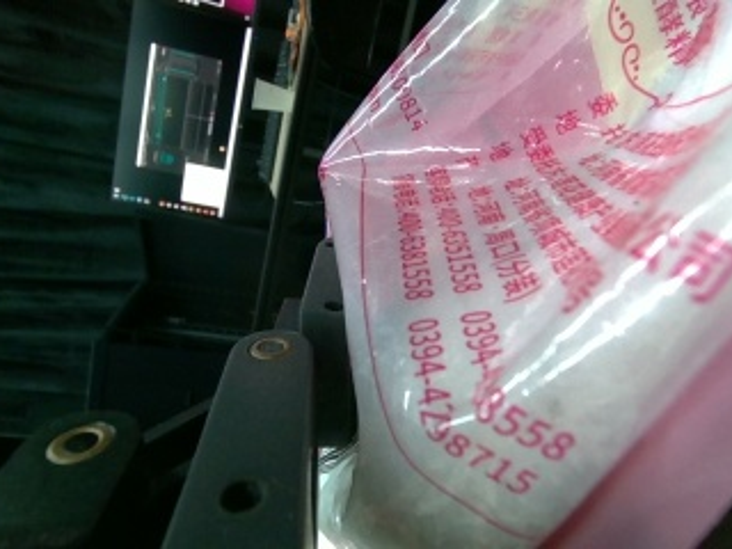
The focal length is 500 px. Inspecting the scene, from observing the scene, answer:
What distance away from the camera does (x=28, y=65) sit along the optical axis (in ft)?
6.427

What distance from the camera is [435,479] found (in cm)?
6.6

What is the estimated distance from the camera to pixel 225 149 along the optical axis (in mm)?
1854

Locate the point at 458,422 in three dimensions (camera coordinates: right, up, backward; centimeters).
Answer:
(1.3, -2.0, -6.7)

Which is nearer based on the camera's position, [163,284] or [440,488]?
[440,488]

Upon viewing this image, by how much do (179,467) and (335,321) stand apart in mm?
35

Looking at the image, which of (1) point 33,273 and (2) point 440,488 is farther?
(1) point 33,273

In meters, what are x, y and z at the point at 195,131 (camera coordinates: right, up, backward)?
(-0.620, 0.521, -1.829)

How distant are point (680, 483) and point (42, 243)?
2514mm

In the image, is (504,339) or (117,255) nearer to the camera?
(504,339)

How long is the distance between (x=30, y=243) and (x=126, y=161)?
0.680 m

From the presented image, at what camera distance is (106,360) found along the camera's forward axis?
1.707 m

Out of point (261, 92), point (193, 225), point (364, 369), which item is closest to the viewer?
point (364, 369)

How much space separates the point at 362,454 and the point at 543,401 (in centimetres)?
3.0

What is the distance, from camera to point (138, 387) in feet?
5.777

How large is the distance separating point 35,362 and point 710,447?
2.700 m

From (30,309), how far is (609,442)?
2609mm

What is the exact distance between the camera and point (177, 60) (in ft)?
5.816

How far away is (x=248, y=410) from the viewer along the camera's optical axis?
0.064 metres

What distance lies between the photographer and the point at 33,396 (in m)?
2.293

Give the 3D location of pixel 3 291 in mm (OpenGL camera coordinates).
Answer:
(-1549, -74, -2160)

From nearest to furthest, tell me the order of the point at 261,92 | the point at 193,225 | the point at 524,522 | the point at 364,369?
1. the point at 524,522
2. the point at 364,369
3. the point at 261,92
4. the point at 193,225

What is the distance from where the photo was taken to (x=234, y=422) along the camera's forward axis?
0.203ft
